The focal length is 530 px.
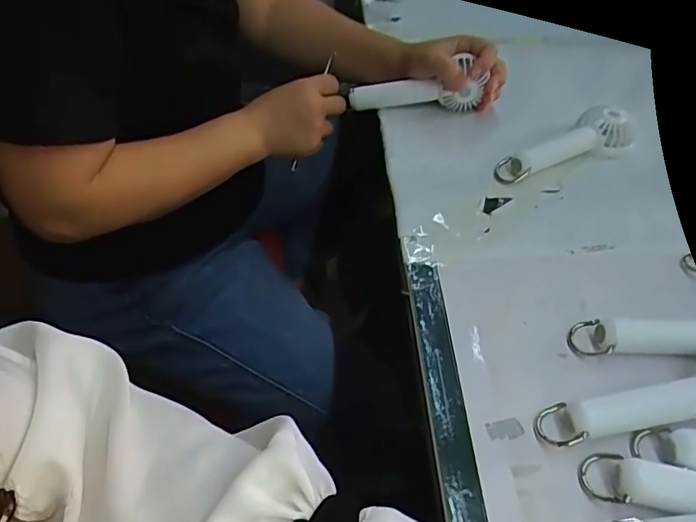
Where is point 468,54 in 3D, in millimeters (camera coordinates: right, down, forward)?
(125, -214, 544)

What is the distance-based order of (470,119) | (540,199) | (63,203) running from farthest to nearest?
(470,119) > (540,199) > (63,203)

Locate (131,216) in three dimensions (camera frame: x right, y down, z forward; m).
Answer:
(-0.187, -0.038, 0.455)

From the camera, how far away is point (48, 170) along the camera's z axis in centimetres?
37.9

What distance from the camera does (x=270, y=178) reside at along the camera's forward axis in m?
0.70

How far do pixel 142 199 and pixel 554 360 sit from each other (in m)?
0.35

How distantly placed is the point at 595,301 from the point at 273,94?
1.165 ft

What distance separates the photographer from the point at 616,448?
0.33 m

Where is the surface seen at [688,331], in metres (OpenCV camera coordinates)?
(0.237, 0.049, 0.367)

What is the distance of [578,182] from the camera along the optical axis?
19.94 inches

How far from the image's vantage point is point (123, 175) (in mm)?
419

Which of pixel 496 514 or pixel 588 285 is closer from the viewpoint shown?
pixel 496 514

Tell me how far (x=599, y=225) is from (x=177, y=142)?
1.249 feet

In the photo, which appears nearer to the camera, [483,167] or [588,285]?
[588,285]

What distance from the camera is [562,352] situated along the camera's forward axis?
379 mm

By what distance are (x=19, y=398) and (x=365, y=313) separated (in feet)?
2.60

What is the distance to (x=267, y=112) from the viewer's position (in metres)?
0.51

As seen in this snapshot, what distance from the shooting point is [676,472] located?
0.30m

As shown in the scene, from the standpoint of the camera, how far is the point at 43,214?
41.2 cm

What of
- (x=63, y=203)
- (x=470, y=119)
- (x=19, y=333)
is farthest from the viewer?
(x=470, y=119)

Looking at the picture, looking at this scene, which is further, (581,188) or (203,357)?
(203,357)

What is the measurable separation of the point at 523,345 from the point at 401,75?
329 mm

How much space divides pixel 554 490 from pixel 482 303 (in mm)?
142
